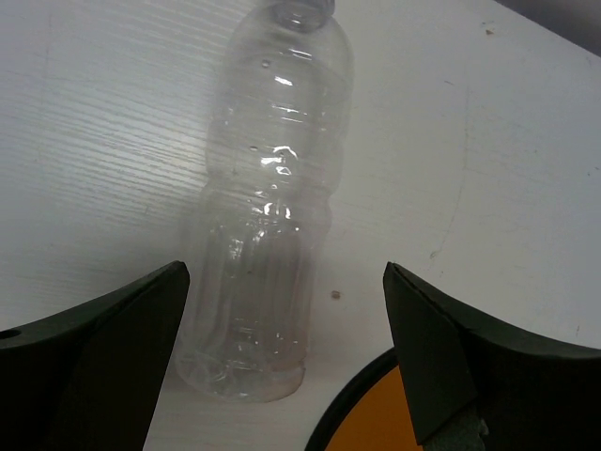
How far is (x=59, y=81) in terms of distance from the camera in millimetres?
178

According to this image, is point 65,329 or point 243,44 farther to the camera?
point 243,44

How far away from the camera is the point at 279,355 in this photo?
0.724 ft

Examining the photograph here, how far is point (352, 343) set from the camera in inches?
9.25

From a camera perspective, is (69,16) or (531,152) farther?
(531,152)

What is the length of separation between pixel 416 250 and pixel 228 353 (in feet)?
0.445

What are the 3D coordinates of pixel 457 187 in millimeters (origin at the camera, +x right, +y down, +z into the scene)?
(107, -30, 251)

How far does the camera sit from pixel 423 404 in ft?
0.350

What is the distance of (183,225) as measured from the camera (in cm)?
19.9

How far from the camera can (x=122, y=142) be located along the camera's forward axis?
0.616ft

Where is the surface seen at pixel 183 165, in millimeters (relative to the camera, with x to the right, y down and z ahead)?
(-63, -35, 197)

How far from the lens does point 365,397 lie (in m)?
0.229

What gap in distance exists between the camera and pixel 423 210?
0.244 metres

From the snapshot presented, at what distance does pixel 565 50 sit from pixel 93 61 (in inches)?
12.53

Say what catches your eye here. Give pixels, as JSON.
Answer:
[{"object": "plain clear bottle", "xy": [272, 188]}]

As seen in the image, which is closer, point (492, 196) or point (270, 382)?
point (270, 382)

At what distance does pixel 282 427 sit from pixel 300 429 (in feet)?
0.042

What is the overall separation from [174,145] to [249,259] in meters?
0.074
